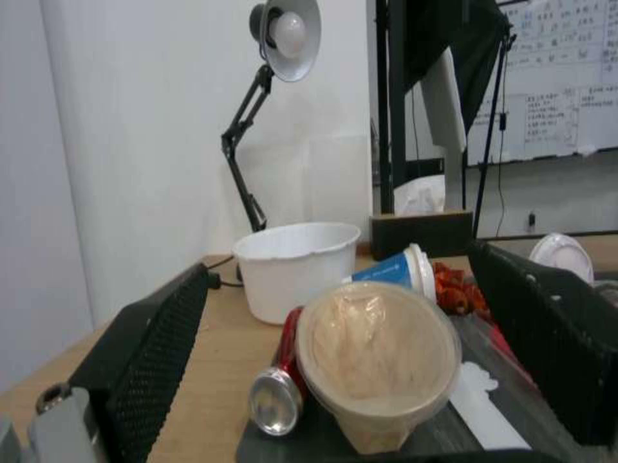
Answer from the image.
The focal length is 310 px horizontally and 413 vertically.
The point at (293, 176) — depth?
Around 85.1 centimetres
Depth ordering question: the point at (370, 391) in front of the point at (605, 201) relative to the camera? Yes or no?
Yes
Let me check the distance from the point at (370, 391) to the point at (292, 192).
Around 63.7 centimetres
